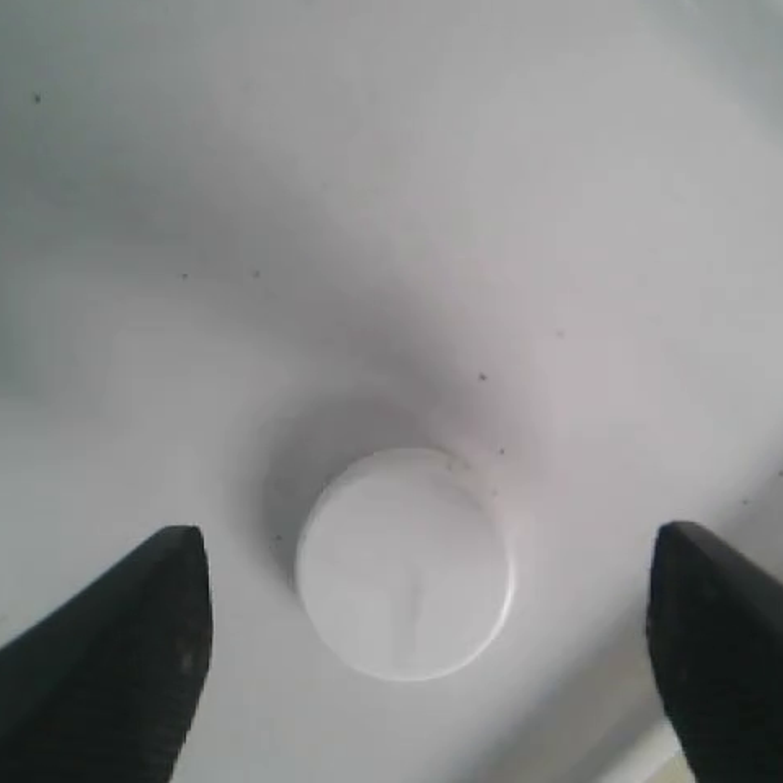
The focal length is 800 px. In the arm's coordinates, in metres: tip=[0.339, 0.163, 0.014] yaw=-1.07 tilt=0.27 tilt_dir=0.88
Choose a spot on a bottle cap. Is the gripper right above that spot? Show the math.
Bottle cap: at (406, 561)
Going straight down, the gripper lands at: (446, 518)
Offset right in the picture ~ -0.008 m
Offset up in the picture ~ -0.010 m
Picture right, in the arm's axes = (cos(yaw), sin(yaw)) = (cos(-1.07), sin(-1.07)) = (0.480, -0.877)
Picture up, in the arm's axes = (-sin(yaw), cos(yaw)) = (0.877, 0.480)
Move = offset right * picture right + offset up * picture up = -0.008 * (0.480, -0.877) + (-0.010) * (0.877, 0.480) = (-0.013, 0.002) m
Target = tip + move = (0.339, 0.163) + (-0.013, 0.002) = (0.326, 0.165) m
Length of the move = sqrt((-0.013)**2 + 0.002**2) = 0.013 m
Lined up (within 0.02 m)? 0.013 < 0.02, so yes
